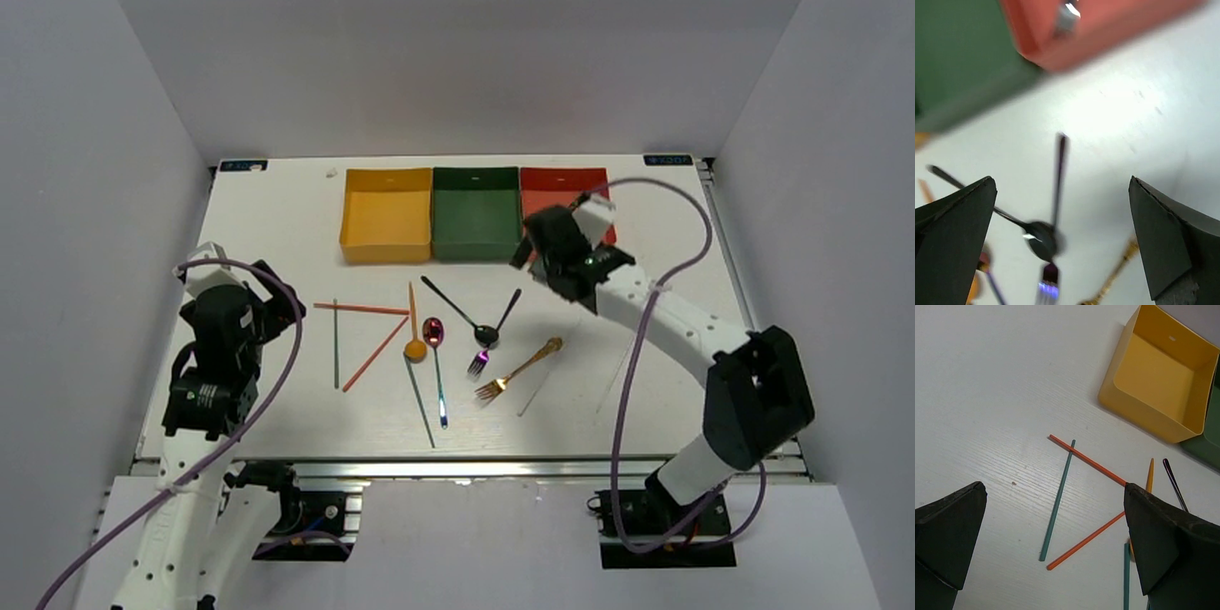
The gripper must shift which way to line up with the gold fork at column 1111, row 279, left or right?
Right

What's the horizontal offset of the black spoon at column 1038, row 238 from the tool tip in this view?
34 mm to the left

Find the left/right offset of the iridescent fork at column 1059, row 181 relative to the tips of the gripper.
10 mm to the left

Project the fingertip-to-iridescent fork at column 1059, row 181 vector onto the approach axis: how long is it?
79 mm

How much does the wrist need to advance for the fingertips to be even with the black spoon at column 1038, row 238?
25 mm

